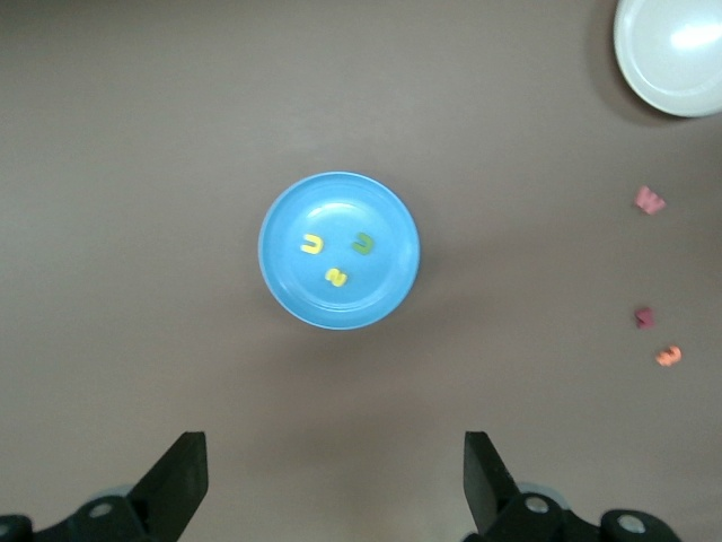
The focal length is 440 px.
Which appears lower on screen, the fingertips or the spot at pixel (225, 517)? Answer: The spot at pixel (225, 517).
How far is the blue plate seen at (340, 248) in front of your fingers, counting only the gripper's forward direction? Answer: About 403 millimetres.
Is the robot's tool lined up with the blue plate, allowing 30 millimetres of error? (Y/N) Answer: N.
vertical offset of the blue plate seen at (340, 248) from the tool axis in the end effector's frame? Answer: Up by 62 millimetres.
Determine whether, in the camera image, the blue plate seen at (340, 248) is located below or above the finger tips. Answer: Above.
